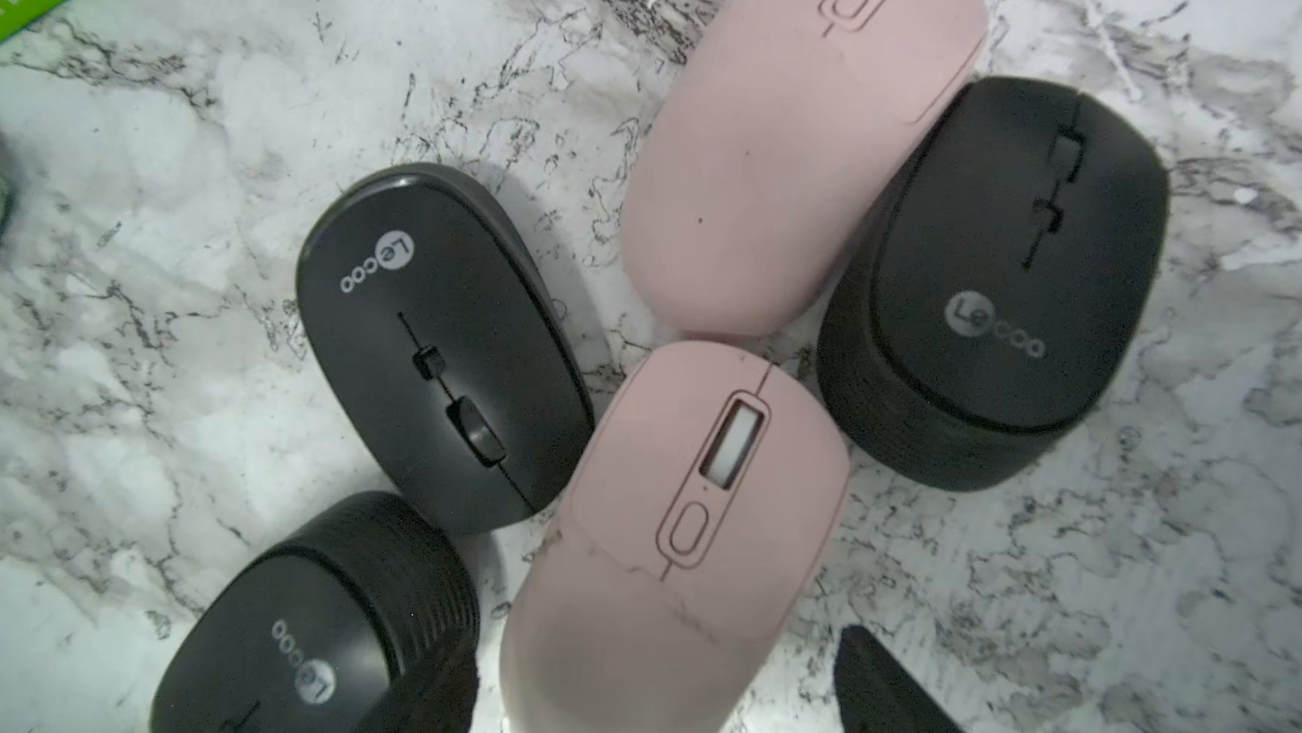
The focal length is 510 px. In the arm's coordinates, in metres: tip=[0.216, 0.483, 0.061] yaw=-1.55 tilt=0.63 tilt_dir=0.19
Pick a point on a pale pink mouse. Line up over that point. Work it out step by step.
Pale pink mouse: pixel (675, 562)
Spot straight below the gripper: (668, 657)
Error right in the picture ~ 0.001 m
Error up in the picture ~ 0.017 m
Picture right, in the arm's axes = (cos(yaw), sin(yaw)) = (cos(-1.55), sin(-1.55)) = (0.021, -1.000)
Picture up, in the arm's axes = (-sin(yaw), cos(yaw)) = (1.000, 0.021)
Move = error right * picture right + error up * picture up = 0.001 * (0.021, -1.000) + 0.017 * (1.000, 0.021) = (0.017, -0.001) m
Goal = tip + move = (0.216, 0.483) + (0.017, -0.001) = (0.233, 0.482) m
Length of the move = sqrt(0.017**2 + (-0.001)**2) = 0.017 m
Lined up already (within 0.02 m)? 0.017 < 0.02, so yes
